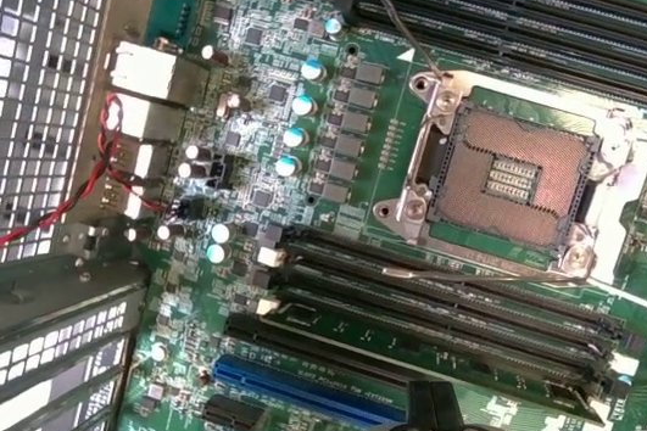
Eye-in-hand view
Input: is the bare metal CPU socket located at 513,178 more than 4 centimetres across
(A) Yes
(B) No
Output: (A) Yes
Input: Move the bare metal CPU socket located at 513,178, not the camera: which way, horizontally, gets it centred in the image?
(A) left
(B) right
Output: (A) left
